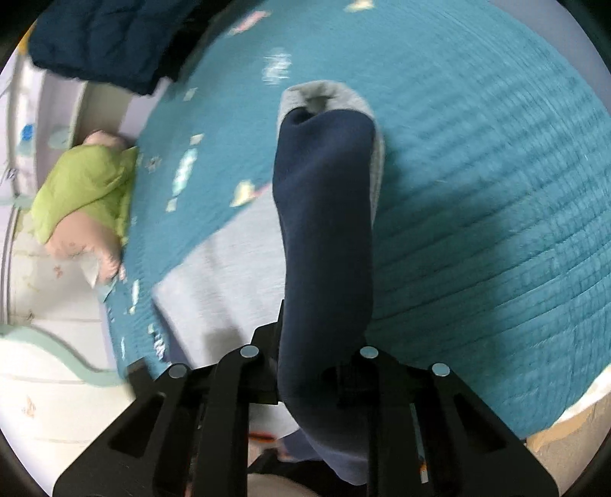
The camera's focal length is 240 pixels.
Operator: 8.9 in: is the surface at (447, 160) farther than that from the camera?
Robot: No.
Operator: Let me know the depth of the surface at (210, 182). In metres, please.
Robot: 0.371 m.
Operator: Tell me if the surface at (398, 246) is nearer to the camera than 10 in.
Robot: Yes.
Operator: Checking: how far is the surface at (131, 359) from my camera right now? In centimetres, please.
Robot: 76.1 cm.
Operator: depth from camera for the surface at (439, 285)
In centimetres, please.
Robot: 15.7 cm.
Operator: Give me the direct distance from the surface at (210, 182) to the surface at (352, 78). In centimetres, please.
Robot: 27.8 cm.
